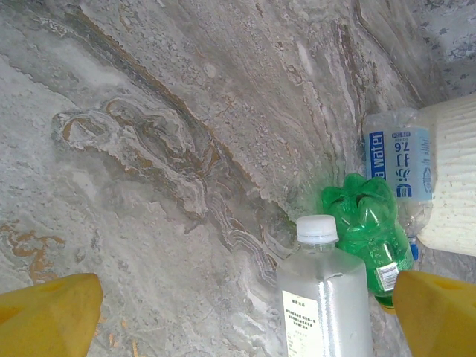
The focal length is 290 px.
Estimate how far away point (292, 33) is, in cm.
27.0
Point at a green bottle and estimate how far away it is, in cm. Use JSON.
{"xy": [364, 208], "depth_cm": 23.4}
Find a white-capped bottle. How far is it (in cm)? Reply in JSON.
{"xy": [321, 279], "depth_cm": 19.9}
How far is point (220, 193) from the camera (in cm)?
21.0
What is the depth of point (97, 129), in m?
0.162
